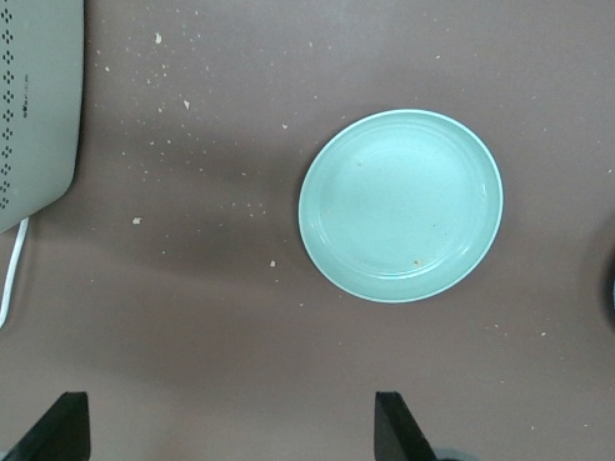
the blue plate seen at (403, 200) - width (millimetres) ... 197
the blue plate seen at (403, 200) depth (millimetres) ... 490
